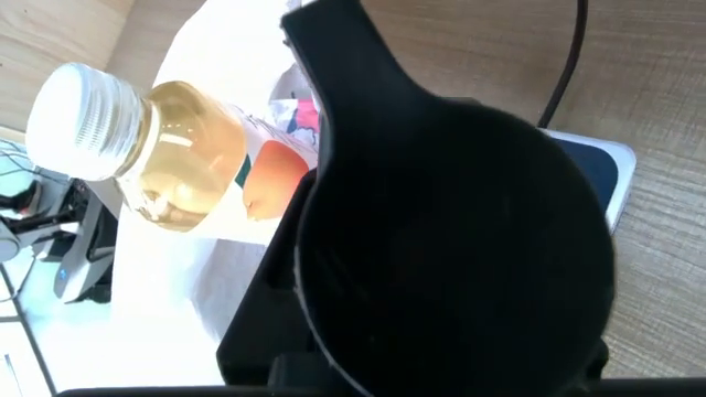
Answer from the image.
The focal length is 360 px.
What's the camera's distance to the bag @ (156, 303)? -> approx. 30.5 centimetres
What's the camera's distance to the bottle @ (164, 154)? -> approx. 13.6 centimetres
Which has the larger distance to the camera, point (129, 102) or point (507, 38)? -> point (507, 38)
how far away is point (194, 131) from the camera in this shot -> approx. 14.1 centimetres
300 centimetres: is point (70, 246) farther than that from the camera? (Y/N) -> N
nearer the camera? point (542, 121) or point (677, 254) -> point (677, 254)
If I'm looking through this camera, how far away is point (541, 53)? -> approx. 20.1 centimetres
